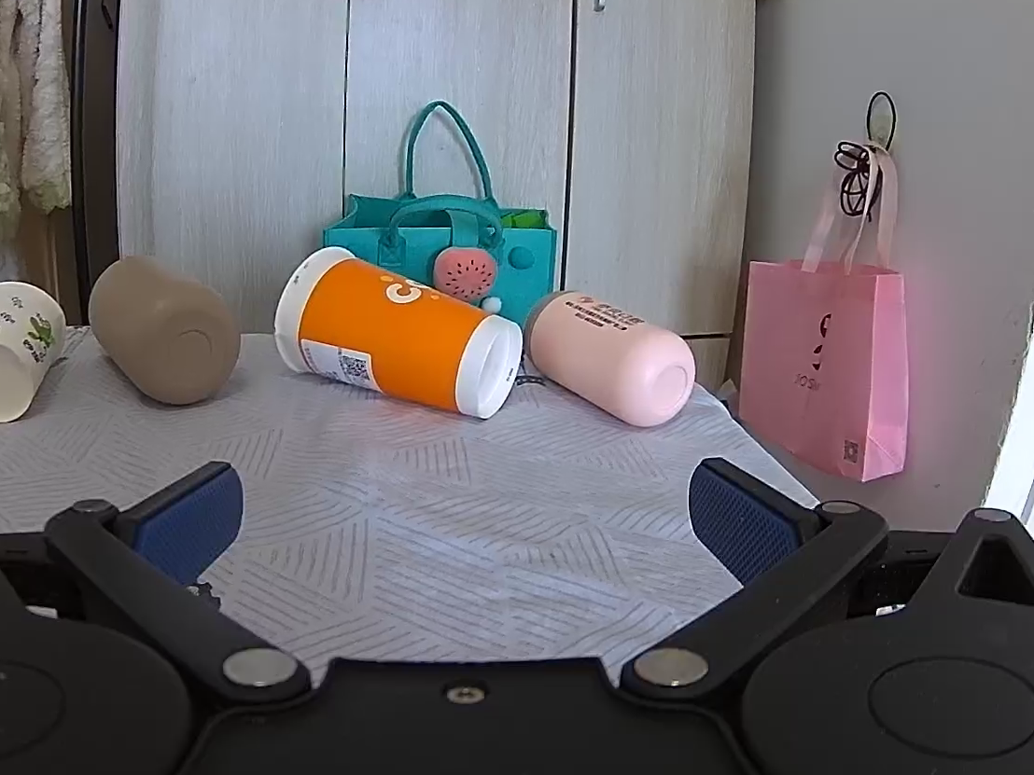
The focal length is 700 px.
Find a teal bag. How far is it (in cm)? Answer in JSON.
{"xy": [446, 248], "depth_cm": 84.4}
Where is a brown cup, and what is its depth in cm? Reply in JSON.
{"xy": [163, 343], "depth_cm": 36.4}
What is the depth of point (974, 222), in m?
0.63
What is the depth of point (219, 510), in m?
0.12
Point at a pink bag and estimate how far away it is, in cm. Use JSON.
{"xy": [824, 365], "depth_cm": 83.4}
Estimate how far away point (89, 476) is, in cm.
29.8
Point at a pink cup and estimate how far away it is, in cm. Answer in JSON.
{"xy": [614, 355], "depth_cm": 39.0}
